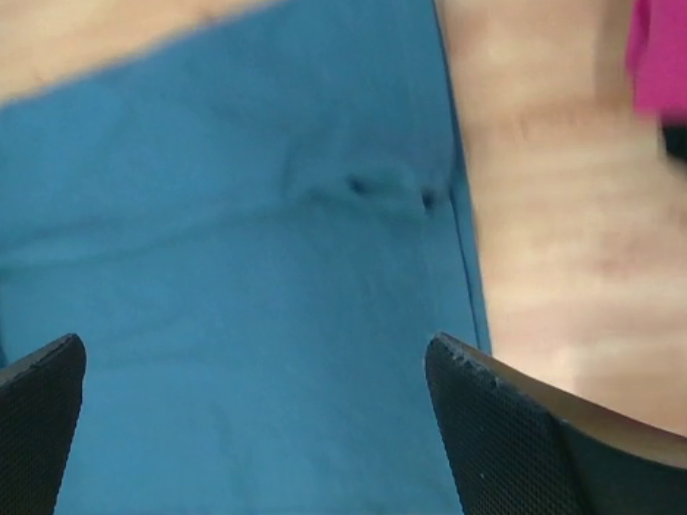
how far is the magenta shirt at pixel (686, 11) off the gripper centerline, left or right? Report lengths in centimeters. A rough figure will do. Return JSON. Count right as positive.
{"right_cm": 18}
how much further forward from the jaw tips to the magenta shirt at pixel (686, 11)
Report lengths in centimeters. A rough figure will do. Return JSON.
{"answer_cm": 15}
